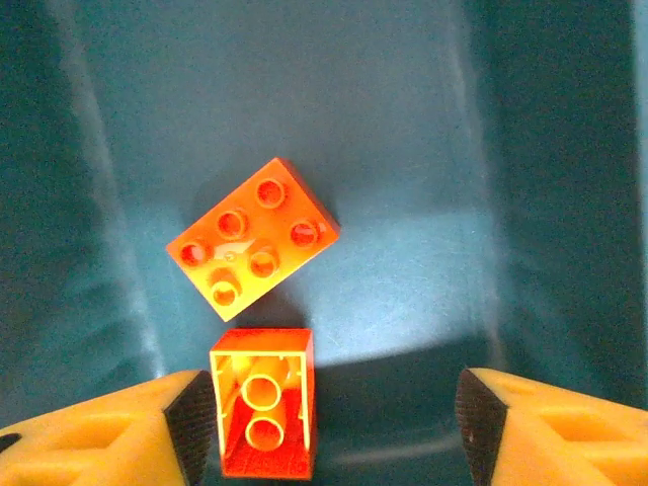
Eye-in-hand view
How far must the end effector travel sideways and vertically to aim directly at the upturned orange brick @ (262, 415)? (Unit: centimetres) No need to be exact. Just the number. Count right and up as positive. Answer: (-2, -4)
Determine how far the end effector tips are from the studs-up orange brick @ (252, 246). (Unit: centimetres) No need to be exact. Just the number. Answer: 5
After going 5 centimeters forward, am I still short of the upturned orange brick @ (262, 415)? True or false? Answer: False.
